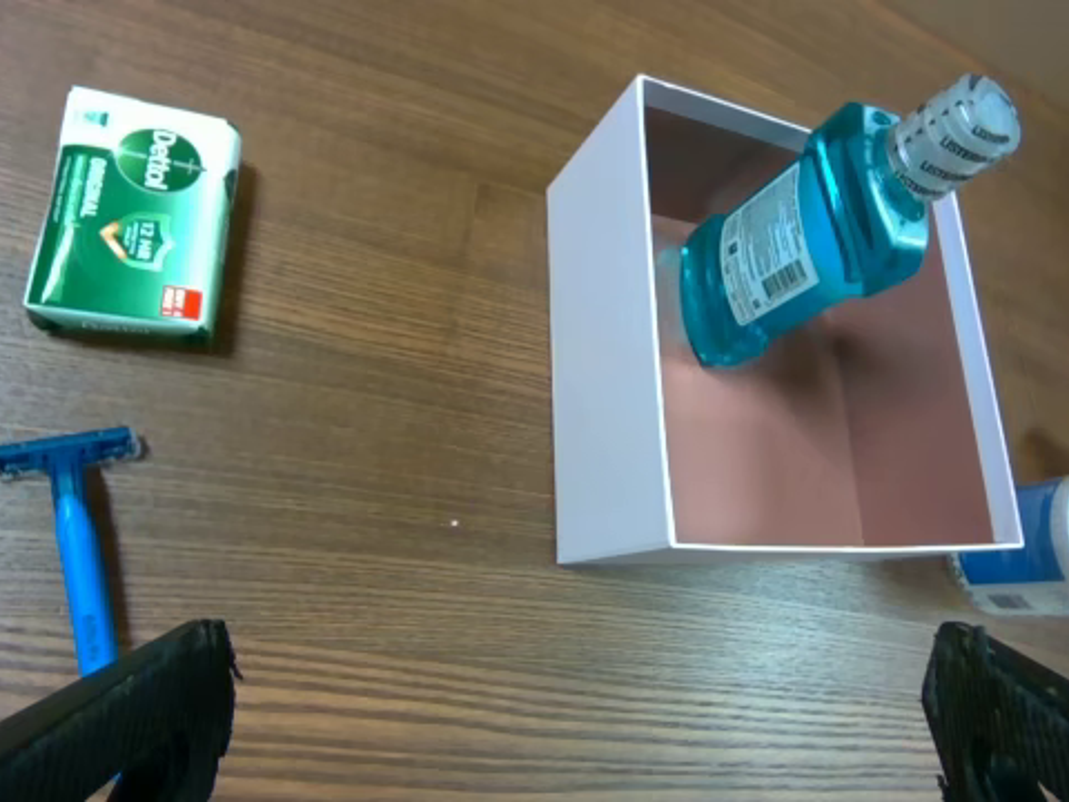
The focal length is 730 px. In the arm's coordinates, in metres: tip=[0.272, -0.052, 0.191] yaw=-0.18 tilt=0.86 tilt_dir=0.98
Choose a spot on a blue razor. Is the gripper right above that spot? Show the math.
Blue razor: at (59, 457)
Spot straight below the gripper: (344, 640)
Offset right in the picture: about -0.100 m
Offset up in the picture: about 0.056 m
Picture right, in the arm's axes = (cos(yaw), sin(yaw)) = (cos(-0.18), sin(-0.18)) = (0.984, -0.179)
Picture up, in the arm's axes = (-sin(yaw), cos(yaw)) = (0.179, 0.984)
Move = offset right * picture right + offset up * picture up = -0.100 * (0.984, -0.179) + 0.056 * (0.179, 0.984) = (-0.088, 0.073) m
Target = tip + move = (0.272, -0.052) + (-0.088, 0.073) = (0.184, 0.021) m
Distance to move = sqrt((-0.088)^2 + 0.073^2) = 0.114 m
Lined up (within 0.02 m)? 0.114 >= 0.02, so no
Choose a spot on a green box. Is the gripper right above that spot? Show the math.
Green box: at (128, 266)
Spot straight below the gripper: (344, 640)
Offset right in the picture: about -0.090 m
Offset up in the picture: about 0.123 m
Picture right, in the arm's axes = (cos(yaw), sin(yaw)) = (cos(-0.18), sin(-0.18)) = (0.984, -0.179)
Picture up, in the arm's axes = (-sin(yaw), cos(yaw)) = (0.179, 0.984)
Move = offset right * picture right + offset up * picture up = -0.090 * (0.984, -0.179) + 0.123 * (0.179, 0.984) = (-0.067, 0.137) m
Target = tip + move = (0.272, -0.052) + (-0.067, 0.137) = (0.205, 0.085) m
Distance to move = sqrt((-0.067)^2 + 0.137^2) = 0.153 m
Lined up (within 0.02 m)? 0.153 >= 0.02, so no
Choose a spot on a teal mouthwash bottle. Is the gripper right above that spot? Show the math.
Teal mouthwash bottle: at (820, 241)
Spot straight below the gripper: (344, 640)
Offset right in the picture: about 0.157 m
Offset up in the picture: about 0.159 m
Picture right, in the arm's axes = (cos(yaw), sin(yaw)) = (cos(-0.18), sin(-0.18)) = (0.984, -0.179)
Picture up, in the arm's axes = (-sin(yaw), cos(yaw)) = (0.179, 0.984)
Move = offset right * picture right + offset up * picture up = 0.157 * (0.984, -0.179) + 0.159 * (0.179, 0.984) = (0.183, 0.128) m
Target = tip + move = (0.272, -0.052) + (0.183, 0.128) = (0.455, 0.076) m
Distance to move = sqrt(0.183^2 + 0.128^2) = 0.223 m
Lined up (within 0.02 m)? 0.223 >= 0.02, so no
